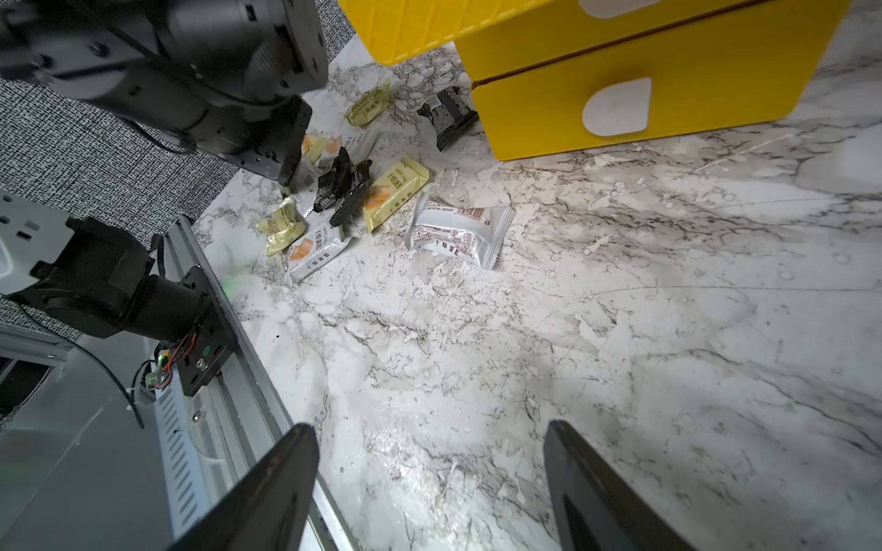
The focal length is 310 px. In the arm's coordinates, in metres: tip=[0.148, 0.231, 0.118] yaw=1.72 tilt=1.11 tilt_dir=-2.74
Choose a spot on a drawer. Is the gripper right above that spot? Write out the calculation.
Drawer: at (715, 72)
Where the gripper would land: (515, 465)
Offset right in the image ~ 0.154 m
Offset up in the image ~ 0.176 m
Image right, in the arm's axes = (cos(yaw), sin(yaw)) = (cos(1.72), sin(1.72)) = (-0.149, 0.989)
Image up, in the arm's axes = (-sin(yaw), cos(yaw)) = (-0.989, -0.149)
Move = offset right * image right + offset up * image up = 0.154 * (-0.149, 0.989) + 0.176 * (-0.989, -0.149) = (-0.197, 0.126) m
Target = tip + move = (0.148, 0.231) + (-0.197, 0.126) = (-0.049, 0.357) m
Length of the move = sqrt((-0.197)**2 + 0.126**2) = 0.234 m
Lined up (within 0.02 m)? 0.234 >= 0.02, so no
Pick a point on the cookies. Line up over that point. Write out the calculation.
Cookies: at (396, 191)
Where the gripper would land: (515, 465)
Offset right in the image ~ -0.086 m
Offset up in the image ~ 0.228 m
Image right, in the arm's axes = (cos(yaw), sin(yaw)) = (cos(1.72), sin(1.72)) = (-0.149, 0.989)
Image up, in the arm's axes = (-sin(yaw), cos(yaw)) = (-0.989, -0.149)
Move = offset right * image right + offset up * image up = -0.086 * (-0.149, 0.989) + 0.228 * (-0.989, -0.149) = (-0.213, -0.119) m
Target = tip + move = (0.148, 0.231) + (-0.213, -0.119) = (-0.065, 0.112) m
Length of the move = sqrt((-0.213)**2 + (-0.119)**2) = 0.244 m
Lined up already (within 0.02 m)? 0.244 >= 0.02, so no
